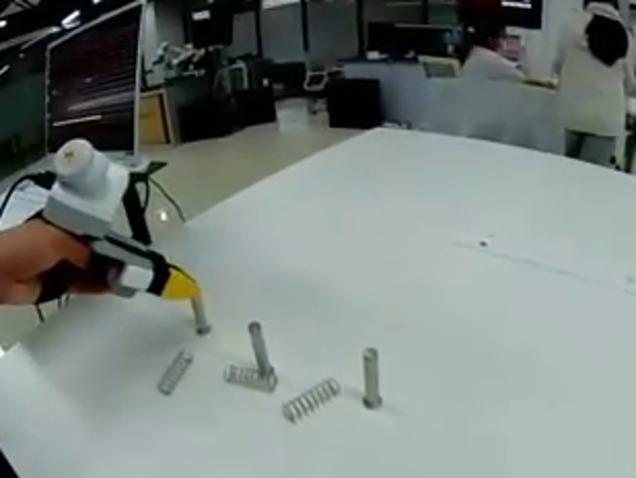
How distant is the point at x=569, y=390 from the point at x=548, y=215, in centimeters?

41.5

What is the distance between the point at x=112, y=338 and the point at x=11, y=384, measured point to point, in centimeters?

15.4

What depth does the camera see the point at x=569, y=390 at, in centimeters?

33.1

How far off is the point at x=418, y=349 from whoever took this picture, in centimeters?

40.5

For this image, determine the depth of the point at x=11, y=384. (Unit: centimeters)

42.5

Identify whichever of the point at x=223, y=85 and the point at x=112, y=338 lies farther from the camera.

point at x=223, y=85

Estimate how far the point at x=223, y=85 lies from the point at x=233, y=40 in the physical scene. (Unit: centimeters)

93.7

